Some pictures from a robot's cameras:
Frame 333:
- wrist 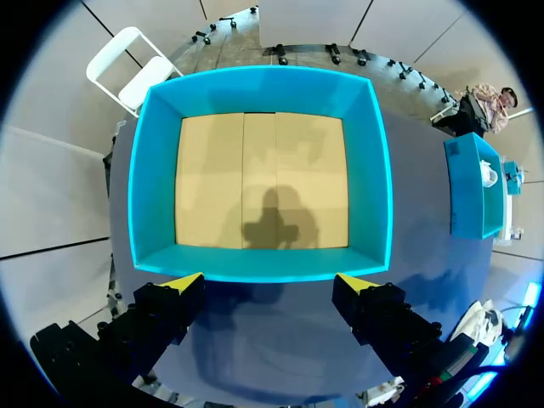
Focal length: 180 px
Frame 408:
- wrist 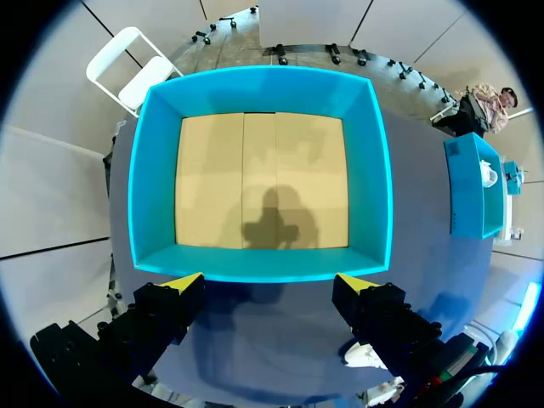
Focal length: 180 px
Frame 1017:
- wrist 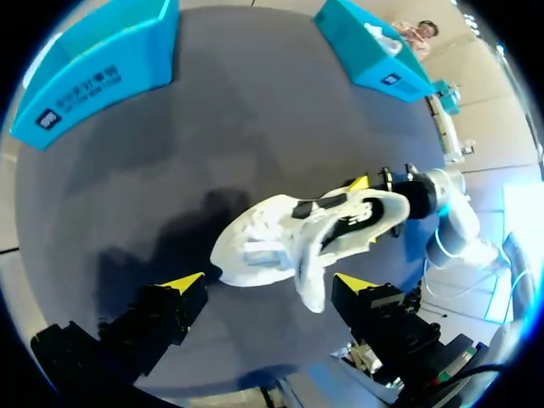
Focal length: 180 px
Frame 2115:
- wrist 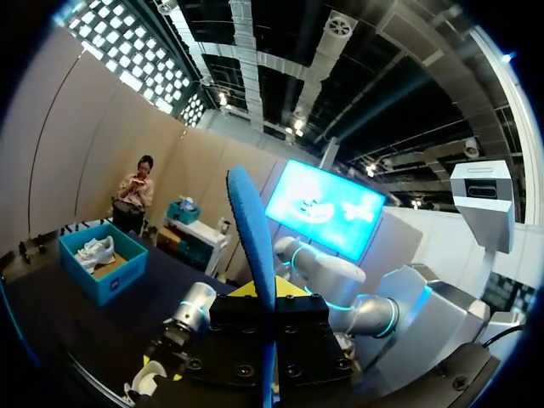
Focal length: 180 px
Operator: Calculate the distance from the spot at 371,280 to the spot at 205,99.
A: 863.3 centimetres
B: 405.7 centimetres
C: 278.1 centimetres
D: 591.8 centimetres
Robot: A
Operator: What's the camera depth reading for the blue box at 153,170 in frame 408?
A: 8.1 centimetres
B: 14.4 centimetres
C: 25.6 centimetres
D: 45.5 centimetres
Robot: C
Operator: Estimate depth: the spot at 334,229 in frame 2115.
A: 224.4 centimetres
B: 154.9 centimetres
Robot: B
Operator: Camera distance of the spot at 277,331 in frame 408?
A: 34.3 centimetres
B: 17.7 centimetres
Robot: A
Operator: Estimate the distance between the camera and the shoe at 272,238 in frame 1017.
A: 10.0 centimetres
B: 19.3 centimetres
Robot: B
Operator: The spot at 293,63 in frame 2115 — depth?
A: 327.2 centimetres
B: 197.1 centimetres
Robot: A
